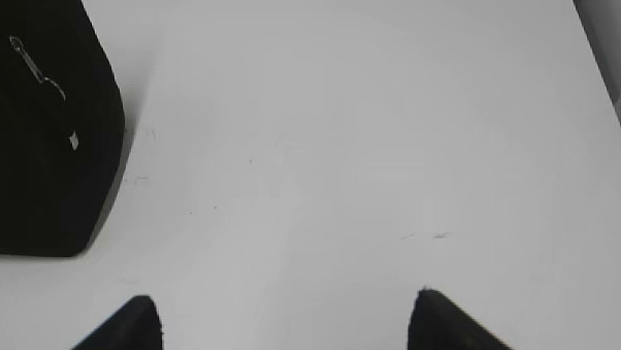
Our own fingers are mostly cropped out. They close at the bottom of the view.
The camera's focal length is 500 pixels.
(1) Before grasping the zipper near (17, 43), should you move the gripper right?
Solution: No
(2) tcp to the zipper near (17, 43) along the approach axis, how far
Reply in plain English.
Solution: The forward offset of the zipper near (17, 43) from the gripper's fingertips along the gripper's axis is 0.236 m.
